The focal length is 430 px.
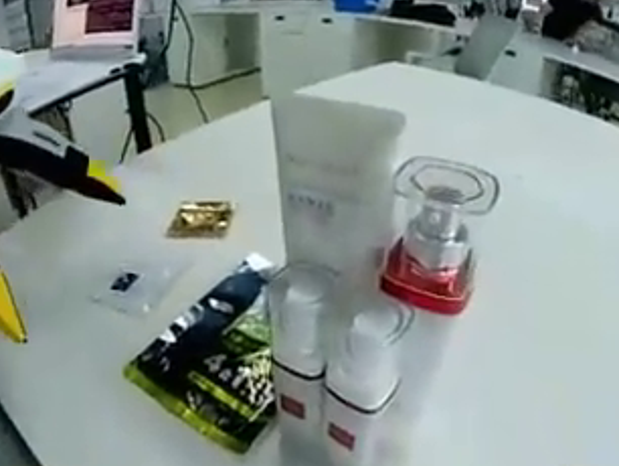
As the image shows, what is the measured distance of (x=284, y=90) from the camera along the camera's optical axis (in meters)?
2.922

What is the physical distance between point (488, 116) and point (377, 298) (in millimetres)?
738

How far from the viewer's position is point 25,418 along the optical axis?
0.236 meters

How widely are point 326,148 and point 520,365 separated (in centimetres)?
22.5

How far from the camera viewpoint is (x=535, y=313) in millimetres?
323

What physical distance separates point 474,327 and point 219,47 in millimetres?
3603

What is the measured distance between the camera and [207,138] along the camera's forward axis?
0.645 meters

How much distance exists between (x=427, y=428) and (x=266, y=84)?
3025mm

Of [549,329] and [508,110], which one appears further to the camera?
[508,110]

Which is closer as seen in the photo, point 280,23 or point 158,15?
point 158,15

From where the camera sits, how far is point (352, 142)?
0.160 m

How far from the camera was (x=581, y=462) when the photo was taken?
0.675ft

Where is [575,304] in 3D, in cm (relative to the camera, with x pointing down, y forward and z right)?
(5.7, 33.0, 24.1)

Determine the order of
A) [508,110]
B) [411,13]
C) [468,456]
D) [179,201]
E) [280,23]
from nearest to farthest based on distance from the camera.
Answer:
[468,456] → [179,201] → [508,110] → [411,13] → [280,23]

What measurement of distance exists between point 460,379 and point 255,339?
0.484 feet

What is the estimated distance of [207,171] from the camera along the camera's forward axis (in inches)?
21.44

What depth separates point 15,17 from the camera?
3671 mm

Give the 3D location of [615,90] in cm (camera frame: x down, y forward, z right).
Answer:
(-109.1, 233.7, 212.7)

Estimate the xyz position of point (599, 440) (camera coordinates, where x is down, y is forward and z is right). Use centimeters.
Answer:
(13.3, 21.7, 20.0)

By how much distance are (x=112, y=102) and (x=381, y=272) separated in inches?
82.47

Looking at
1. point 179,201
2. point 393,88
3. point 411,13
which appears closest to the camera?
point 179,201

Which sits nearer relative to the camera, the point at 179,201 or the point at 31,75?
the point at 179,201

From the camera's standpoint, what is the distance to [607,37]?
8.394 feet
